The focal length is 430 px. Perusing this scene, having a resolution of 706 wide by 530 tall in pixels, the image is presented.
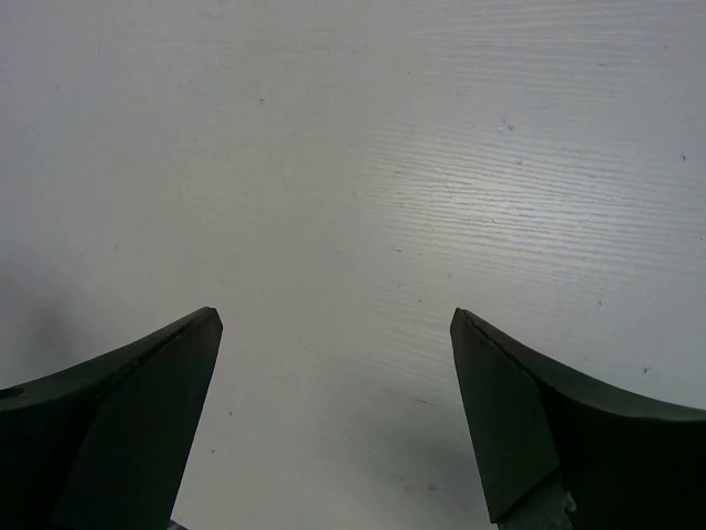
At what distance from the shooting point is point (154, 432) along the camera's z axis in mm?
102

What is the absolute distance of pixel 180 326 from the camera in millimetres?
122

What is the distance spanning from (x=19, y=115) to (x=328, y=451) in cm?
47.7

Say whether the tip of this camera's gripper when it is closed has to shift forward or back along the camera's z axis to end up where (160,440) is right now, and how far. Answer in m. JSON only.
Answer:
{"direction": "back", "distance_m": 0.045}

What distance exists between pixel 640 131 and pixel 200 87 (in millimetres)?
322

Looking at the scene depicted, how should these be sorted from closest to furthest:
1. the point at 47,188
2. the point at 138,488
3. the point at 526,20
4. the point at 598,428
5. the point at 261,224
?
the point at 598,428 < the point at 138,488 < the point at 526,20 < the point at 261,224 < the point at 47,188

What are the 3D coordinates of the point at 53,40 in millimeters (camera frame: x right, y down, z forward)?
(-311, -240, 443)

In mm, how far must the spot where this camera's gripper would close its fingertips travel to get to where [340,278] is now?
150

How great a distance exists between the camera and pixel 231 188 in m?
0.34

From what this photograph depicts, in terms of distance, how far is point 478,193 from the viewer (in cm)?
26.6

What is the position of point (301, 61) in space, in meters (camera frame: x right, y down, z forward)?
(-0.039, -0.158, 0.322)

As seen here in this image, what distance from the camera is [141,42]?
15.42 inches

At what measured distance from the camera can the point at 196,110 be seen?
360 millimetres

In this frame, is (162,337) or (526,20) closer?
(162,337)

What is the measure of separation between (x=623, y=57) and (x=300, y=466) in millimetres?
324

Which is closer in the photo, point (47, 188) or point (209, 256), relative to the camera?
point (209, 256)

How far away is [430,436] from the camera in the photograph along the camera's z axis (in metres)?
0.27

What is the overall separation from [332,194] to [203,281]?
0.422 feet

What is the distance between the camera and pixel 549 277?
247 mm

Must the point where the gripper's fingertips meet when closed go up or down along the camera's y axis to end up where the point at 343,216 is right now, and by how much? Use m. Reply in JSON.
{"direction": "up", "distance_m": 0.054}

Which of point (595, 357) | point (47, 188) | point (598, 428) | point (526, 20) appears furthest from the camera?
point (47, 188)

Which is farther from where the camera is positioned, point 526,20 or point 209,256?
point 209,256

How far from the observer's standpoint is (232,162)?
0.34 m

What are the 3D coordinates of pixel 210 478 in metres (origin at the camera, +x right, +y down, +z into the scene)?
(-0.111, 0.160, 0.331)

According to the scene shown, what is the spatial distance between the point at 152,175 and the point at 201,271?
0.10 meters

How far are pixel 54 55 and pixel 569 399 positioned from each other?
56.0 centimetres

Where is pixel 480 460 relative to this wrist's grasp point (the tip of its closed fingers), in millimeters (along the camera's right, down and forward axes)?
(42, 36, -30)
